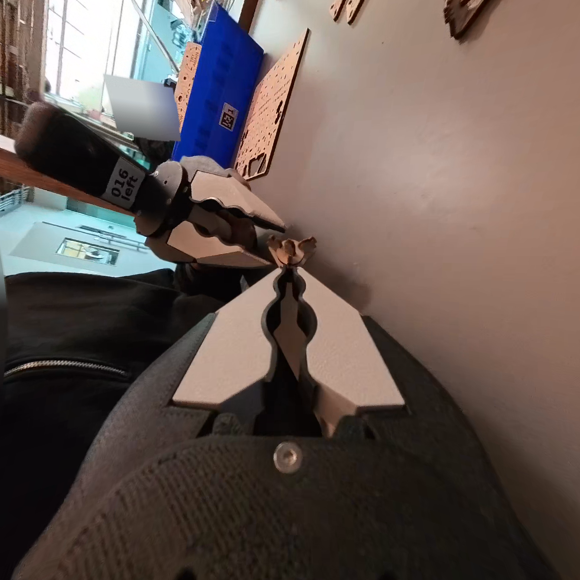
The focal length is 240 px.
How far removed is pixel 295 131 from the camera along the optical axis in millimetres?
284

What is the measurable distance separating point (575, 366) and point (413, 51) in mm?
199

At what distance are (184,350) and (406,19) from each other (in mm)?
256

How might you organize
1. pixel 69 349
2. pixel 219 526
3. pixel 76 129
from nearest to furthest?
pixel 219 526 < pixel 76 129 < pixel 69 349

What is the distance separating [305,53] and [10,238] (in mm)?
5458

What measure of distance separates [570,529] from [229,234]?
0.261 metres

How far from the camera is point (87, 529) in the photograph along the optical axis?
1.62 inches

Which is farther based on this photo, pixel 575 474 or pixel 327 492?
pixel 575 474

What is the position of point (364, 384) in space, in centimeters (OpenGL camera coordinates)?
(2.1, -2.7, -6.9)

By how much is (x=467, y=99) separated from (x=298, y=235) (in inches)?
5.67

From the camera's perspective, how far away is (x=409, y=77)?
0.157m

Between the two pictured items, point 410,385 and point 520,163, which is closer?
point 410,385

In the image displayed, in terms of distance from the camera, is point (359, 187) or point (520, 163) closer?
point (520, 163)

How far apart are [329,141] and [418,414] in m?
0.230

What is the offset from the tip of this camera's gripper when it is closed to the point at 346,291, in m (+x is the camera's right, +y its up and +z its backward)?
(0.039, -0.015, -0.014)

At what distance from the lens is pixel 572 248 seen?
8.3 cm

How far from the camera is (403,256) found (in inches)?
5.35

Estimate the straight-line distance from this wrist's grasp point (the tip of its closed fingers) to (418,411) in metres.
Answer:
0.106

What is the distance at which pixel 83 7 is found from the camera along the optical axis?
4.205 metres

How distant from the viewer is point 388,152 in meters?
0.161

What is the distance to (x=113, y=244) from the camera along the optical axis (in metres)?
4.645

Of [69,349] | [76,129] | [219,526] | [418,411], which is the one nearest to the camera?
[219,526]

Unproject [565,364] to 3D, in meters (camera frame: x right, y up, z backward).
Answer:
(0.090, -0.024, -0.079)

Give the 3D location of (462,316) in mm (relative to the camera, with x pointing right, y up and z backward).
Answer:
(75, -12, -106)

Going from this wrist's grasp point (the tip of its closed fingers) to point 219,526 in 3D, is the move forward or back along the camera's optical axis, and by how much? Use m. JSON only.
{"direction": "back", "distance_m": 0.111}

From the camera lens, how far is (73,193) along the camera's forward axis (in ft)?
5.119

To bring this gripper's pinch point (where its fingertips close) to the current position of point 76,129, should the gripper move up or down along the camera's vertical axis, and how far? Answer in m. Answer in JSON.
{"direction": "up", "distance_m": 0.096}
